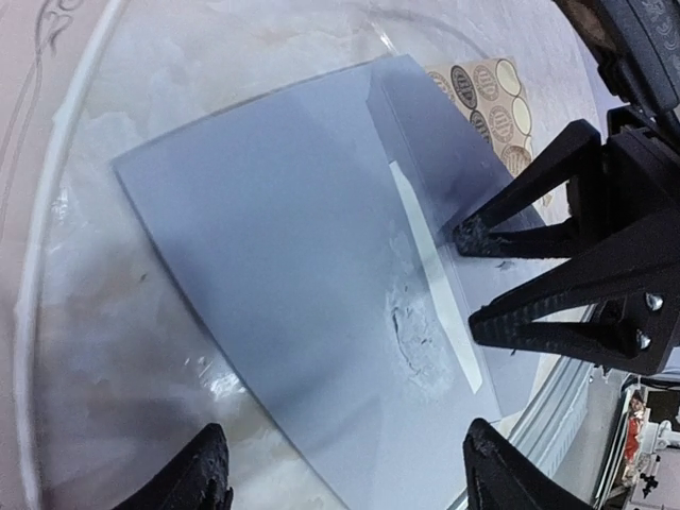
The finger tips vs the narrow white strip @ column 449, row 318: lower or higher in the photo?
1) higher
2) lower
2
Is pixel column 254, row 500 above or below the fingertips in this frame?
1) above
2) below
2
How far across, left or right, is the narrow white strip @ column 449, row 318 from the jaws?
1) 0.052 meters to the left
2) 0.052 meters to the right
2
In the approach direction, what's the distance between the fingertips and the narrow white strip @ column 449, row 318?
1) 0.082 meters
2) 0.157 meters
1
